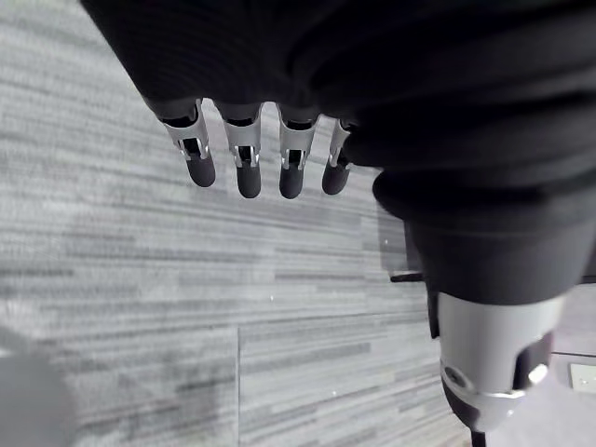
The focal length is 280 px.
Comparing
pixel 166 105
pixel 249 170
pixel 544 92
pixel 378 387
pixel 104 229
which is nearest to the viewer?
pixel 544 92

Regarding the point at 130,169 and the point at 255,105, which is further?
the point at 130,169

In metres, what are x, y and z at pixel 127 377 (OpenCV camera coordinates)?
(-0.301, 0.247, 0.476)

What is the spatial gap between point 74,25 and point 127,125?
0.655 feet

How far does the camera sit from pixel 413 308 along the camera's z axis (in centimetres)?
93.6

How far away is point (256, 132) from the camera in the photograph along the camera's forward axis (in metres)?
0.13

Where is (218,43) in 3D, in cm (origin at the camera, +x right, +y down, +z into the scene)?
(-2.0, -4.4, 6.5)

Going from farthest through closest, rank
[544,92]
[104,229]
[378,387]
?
1. [378,387]
2. [104,229]
3. [544,92]

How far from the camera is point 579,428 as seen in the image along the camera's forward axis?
2.846 ft

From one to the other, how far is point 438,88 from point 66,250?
58.1cm

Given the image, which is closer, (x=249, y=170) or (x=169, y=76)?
(x=169, y=76)

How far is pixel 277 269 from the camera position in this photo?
671mm

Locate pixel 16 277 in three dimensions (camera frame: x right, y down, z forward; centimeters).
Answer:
(-43.4, 6.9, 41.9)

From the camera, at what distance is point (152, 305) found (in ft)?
1.68

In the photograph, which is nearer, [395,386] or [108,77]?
[108,77]

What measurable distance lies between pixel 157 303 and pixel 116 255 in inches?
4.34

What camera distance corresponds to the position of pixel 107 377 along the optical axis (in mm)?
462

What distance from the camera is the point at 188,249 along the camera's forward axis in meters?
0.56

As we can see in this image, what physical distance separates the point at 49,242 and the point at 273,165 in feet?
1.51

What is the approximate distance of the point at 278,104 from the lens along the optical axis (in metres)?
0.11

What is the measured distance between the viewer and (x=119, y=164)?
51.8cm

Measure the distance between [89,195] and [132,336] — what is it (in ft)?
0.84

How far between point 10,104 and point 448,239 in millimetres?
661
